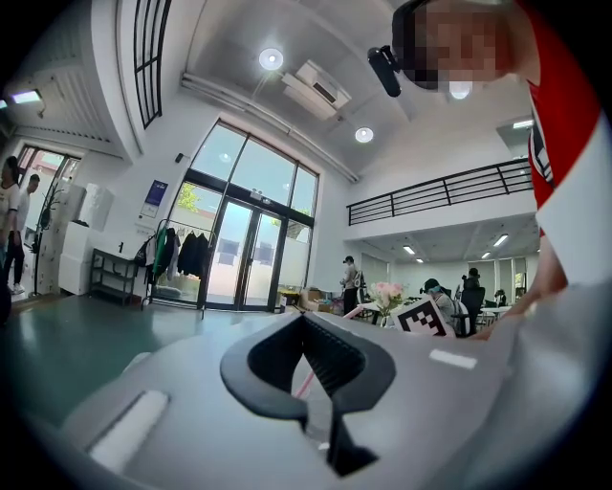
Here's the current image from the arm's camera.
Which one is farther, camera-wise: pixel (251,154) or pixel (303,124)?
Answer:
Pixel (303,124).
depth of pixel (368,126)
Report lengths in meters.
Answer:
~3.71 m.
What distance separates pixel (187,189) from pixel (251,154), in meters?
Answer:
~1.80 m.
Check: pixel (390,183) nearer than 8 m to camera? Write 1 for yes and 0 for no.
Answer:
1
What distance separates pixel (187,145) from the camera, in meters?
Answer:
~2.06 m.
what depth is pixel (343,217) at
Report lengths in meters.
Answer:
~4.76 m.
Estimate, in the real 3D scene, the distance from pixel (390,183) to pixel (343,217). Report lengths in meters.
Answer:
~1.85 m.
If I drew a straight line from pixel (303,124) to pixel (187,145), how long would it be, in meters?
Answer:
~3.38 m.
